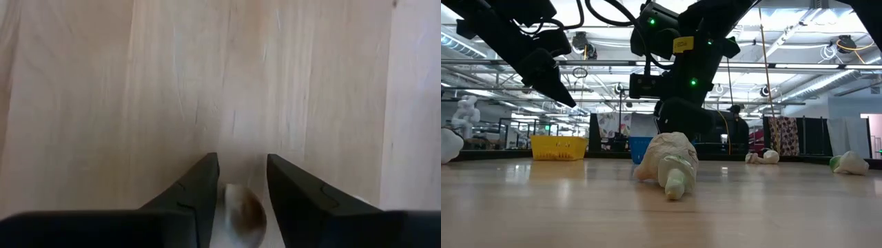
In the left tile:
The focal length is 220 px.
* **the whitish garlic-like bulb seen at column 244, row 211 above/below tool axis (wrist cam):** Down 1.2 cm.
